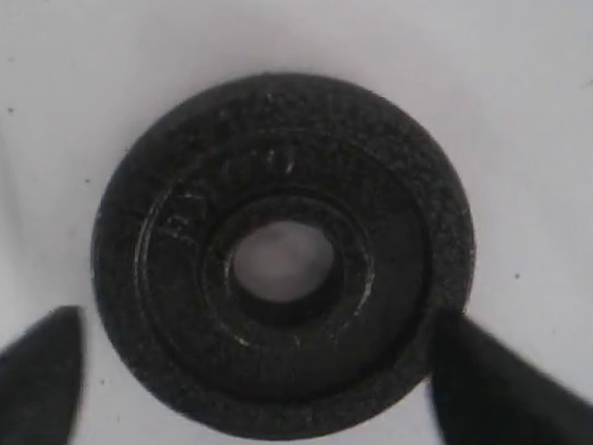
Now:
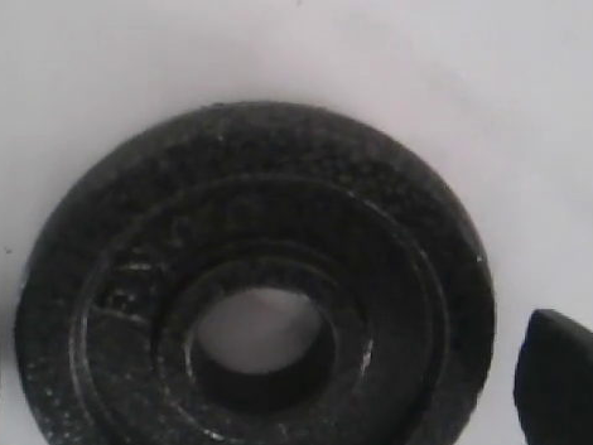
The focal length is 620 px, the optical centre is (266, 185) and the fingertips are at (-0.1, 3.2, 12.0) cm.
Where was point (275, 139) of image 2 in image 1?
[311, 100]
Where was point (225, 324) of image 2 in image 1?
[255, 256]
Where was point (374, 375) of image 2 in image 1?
[372, 304]
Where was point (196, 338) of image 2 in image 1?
[232, 262]
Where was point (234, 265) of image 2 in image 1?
[269, 201]
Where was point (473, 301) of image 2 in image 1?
[457, 246]
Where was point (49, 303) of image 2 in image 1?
[125, 218]
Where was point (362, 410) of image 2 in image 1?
[361, 332]
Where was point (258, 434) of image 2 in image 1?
[276, 343]
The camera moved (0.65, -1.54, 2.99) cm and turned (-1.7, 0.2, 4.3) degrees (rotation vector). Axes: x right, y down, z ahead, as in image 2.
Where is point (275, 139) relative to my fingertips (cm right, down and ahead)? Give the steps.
Match in image 1: (311, 100)
Lens distortion: small
With the camera's turn undone = (311, 100) rotated by (1.7, -0.2, -4.3) degrees = (302, 78)
Shift in y = 78 - 139 = -61 px
Pixels from centre = 78 - 185 = -107 px
Depth = (focal length · move down - pixels from centre · move ahead) / shift = (620 · (-1.54) - (-107) · 2.99) / (-61) = (-954.8 - (-319.93)) / (-61) = -634.87 / (-61) = 10.4 cm
Right of the camera = (x - centre x) · depth / focal length = (275 - 266) · 10.4 / 620 = 0.2 cm
Down from the camera = (y - centre y) · depth / focal length = (139 - 185) · 10.4 / 620 = -0.8 cm
Offset = (right, down, depth) - fingertips = (0.2, -0.8, 10.4) - (-0.1, 3.2, 12.0) = (0.3, -4.0, -1.6) cm
Would closing now pinch that exact spot? no
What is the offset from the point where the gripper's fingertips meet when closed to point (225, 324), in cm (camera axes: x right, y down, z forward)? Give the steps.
Match in image 1: (255, 256)
Lens distortion: small
With the camera's turn undone = (255, 256) rotated by (1.7, -0.2, -4.3) degrees = (258, 238)
Shift in y = 238 - 324 = -86 px
Pixels from centre = 238 - 185 = 53 px
Depth = (focal length · move down - pixels from centre · move ahead) / shift = (620 · (-1.54) - 53 · 2.99) / (-86) = (-954.8 - 158.47) / (-86) = -1113.27 / (-86) = 12.9 cm
Right of the camera = (x - centre x) · depth / focal length = (225 - 266) · 12.9 / 620 = -0.9 cm
Down from the camera = (y - centre y) · depth / focal length = (324 - 185) · 12.9 / 620 = 2.9 cm
Offset = (right, down, depth) - fingertips = (-0.9, 2.9, 12.9) - (-0.1, 3.2, 12.0) = (-0.8, -0.3, 0.9) cm
Would closing now pinch that exact spot? maybe
